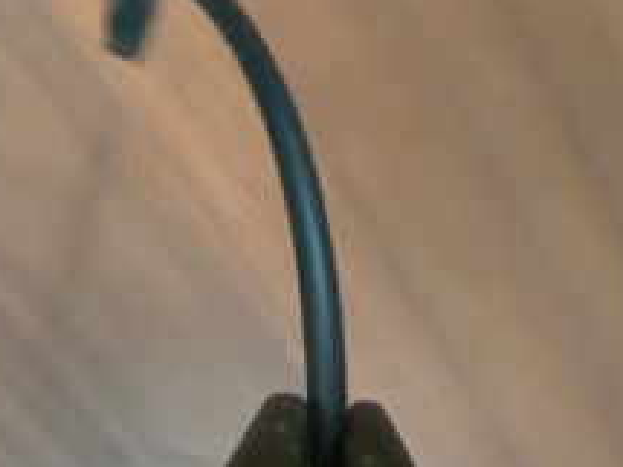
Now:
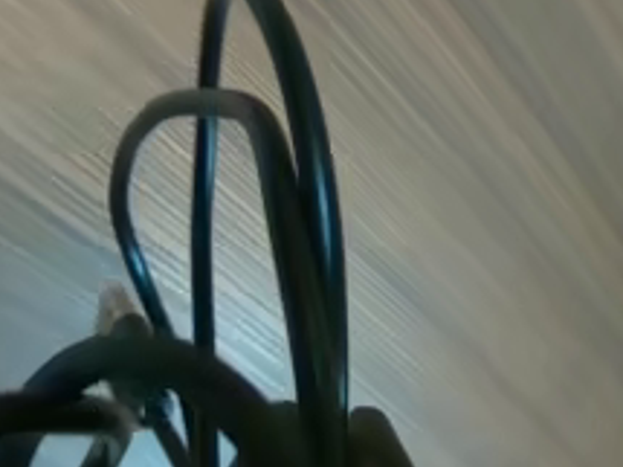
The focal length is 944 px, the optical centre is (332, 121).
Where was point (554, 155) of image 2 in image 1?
out of view
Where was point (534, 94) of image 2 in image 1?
out of view
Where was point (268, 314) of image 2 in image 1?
out of view
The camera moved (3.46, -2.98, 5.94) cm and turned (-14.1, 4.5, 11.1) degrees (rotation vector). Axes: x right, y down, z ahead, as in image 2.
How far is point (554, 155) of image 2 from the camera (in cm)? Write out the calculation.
Same point in image 1: out of view, so can't triangulate
Estimated depth ≈ 43.3 cm
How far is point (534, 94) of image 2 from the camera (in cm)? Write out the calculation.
Same point in image 1: out of view, so can't triangulate
Estimated depth ≈ 41.7 cm
